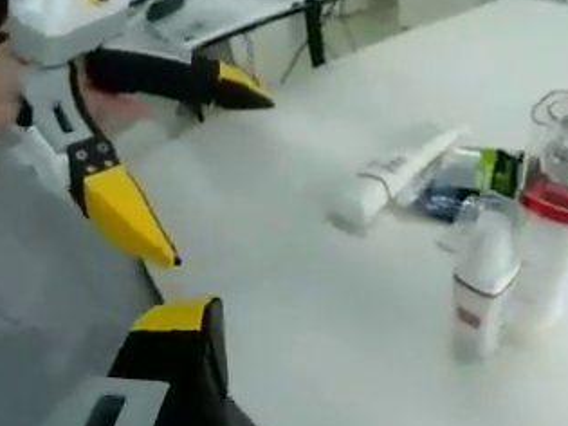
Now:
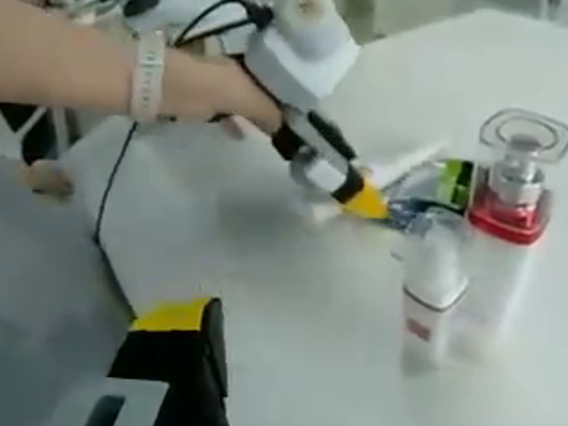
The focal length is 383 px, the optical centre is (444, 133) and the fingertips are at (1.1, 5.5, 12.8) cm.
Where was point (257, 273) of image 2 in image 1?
[297, 267]
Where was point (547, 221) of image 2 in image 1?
out of view
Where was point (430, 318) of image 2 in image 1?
[480, 305]
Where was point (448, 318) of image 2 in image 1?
[499, 304]
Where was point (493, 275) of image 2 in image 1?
[545, 258]
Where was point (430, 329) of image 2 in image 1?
[479, 316]
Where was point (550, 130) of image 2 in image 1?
out of view
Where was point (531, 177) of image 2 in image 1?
out of view
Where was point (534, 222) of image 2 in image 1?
out of view
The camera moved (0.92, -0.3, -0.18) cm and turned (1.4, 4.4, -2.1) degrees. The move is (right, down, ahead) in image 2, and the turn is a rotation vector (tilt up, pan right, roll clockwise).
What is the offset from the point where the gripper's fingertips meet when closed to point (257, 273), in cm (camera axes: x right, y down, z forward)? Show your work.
Same point in image 1: (297, 267)
Lens distortion: too large to triangulate
Depth: about 27.1 cm
Right of the camera: about -15.3 cm
Down from the camera: about 11.5 cm
From the fingertips = (right, down, depth) - fingertips = (-15.3, 11.5, 27.1) - (1.1, 5.5, 12.8) = (-16.4, 6.0, 14.3) cm
Is that point where the fingertips would close? no
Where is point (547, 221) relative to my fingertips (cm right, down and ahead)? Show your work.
Same point in image 1: out of view, so can't triangulate
Depth: about 17.7 cm
Right of the camera: about 5.0 cm
Down from the camera: about 4.2 cm
From the fingertips = (right, down, depth) - fingertips = (5.0, 4.2, 17.7) - (1.1, 5.5, 12.8) = (3.9, -1.3, 4.9) cm
Is that point where the fingertips would close? no
